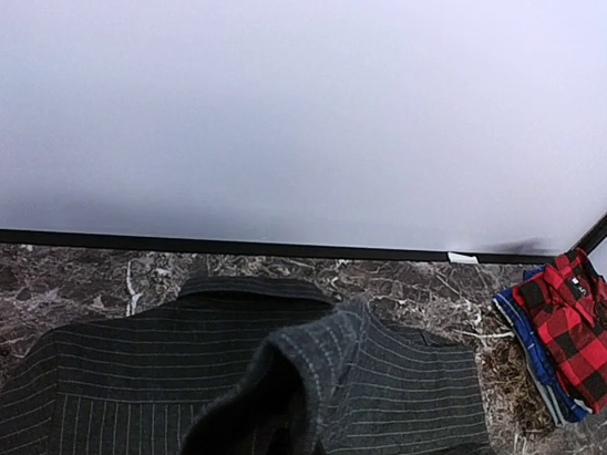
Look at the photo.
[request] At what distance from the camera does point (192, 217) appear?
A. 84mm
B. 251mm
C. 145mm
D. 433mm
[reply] D
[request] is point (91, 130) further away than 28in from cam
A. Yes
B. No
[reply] B
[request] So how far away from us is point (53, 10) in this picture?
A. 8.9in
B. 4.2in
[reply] A
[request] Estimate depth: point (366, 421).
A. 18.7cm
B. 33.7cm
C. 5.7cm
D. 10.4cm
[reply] B
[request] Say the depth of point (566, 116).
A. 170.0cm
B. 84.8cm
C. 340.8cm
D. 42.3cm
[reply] D
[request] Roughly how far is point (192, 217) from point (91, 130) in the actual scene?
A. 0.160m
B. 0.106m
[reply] A
